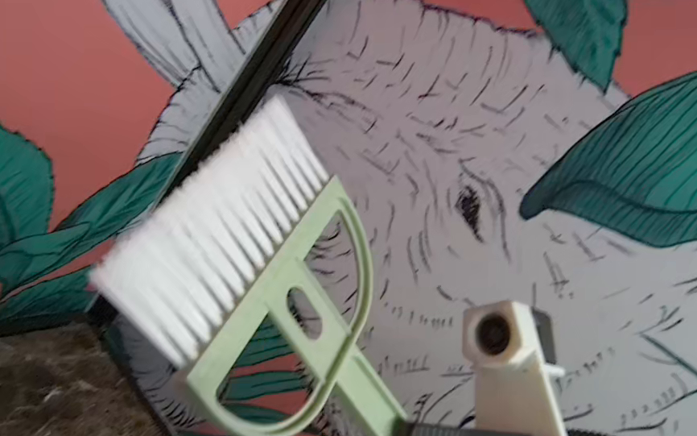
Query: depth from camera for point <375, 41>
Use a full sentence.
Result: Seen from the camera, point <375, 41> lies at a depth of 26.7 in.
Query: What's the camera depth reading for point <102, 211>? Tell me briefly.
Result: Point <102, 211> is at a depth of 27.3 in.
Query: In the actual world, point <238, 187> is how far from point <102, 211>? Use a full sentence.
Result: The segment joining point <238, 187> and point <102, 211> has a length of 22.9 in.
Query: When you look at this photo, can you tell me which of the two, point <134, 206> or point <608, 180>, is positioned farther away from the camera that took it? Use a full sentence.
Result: In terms of distance to the camera, between point <134, 206> and point <608, 180> the larger belongs to point <134, 206>.
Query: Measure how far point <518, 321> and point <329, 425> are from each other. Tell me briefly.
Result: The Euclidean distance from point <518, 321> to point <329, 425> measures 17.9 in.
